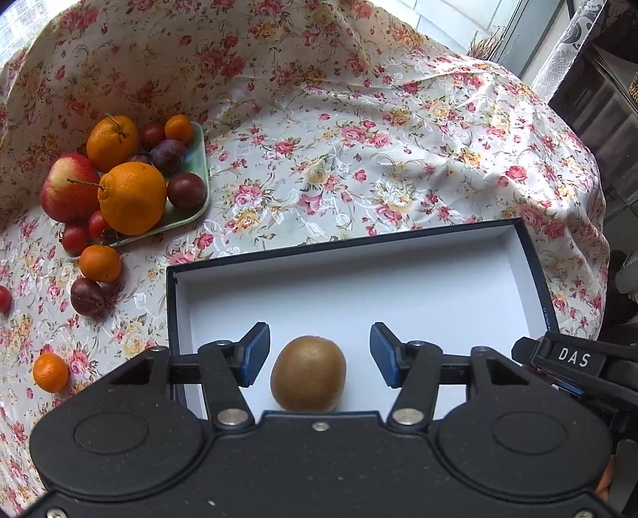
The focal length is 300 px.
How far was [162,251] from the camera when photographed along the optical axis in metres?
0.25

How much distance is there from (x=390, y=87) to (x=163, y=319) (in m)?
0.39

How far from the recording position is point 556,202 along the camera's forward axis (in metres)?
0.23

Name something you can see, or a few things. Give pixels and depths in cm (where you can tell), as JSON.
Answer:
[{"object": "brown kiwi", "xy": [308, 375]}, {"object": "plum", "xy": [88, 297], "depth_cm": 19.8}, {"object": "flowered cloth", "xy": [339, 159], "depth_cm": 29.5}, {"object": "green tray", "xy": [201, 159], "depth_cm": 27.9}, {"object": "shallow black-walled box", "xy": [359, 291], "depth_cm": 24.1}, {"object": "apple", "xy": [70, 187]}]

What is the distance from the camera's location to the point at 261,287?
237 millimetres

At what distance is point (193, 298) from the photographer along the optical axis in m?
0.23

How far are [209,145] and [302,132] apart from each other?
0.11 metres

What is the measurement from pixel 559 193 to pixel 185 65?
43.1 centimetres

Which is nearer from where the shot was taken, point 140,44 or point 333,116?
point 140,44

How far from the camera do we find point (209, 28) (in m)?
0.23

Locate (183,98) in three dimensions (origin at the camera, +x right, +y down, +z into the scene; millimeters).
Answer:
(-157, -183, 276)

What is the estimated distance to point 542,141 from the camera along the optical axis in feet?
0.94

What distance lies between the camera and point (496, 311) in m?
0.24

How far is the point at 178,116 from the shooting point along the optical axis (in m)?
0.27

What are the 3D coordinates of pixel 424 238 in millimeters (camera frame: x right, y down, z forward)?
(85, -17, 236)

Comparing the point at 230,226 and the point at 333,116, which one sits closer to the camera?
the point at 230,226

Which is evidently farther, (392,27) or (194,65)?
(392,27)

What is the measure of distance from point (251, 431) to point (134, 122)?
0.33 m
